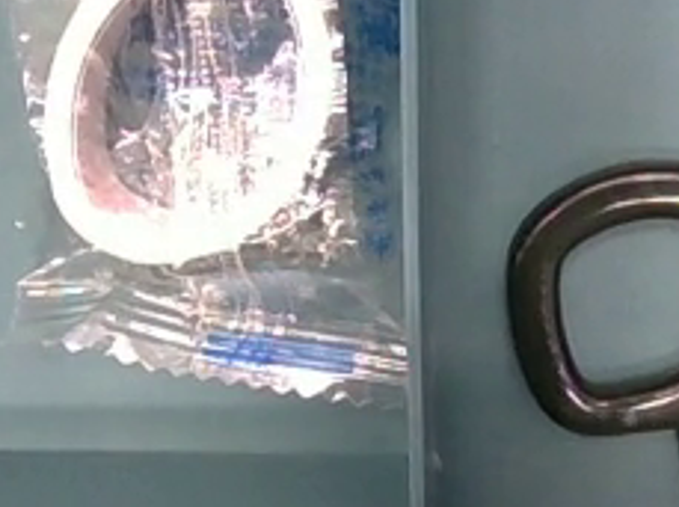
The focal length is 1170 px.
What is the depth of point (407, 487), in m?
0.140
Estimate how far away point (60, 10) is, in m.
0.122
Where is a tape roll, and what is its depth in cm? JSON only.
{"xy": [232, 182], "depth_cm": 12.5}
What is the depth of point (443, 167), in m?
0.134
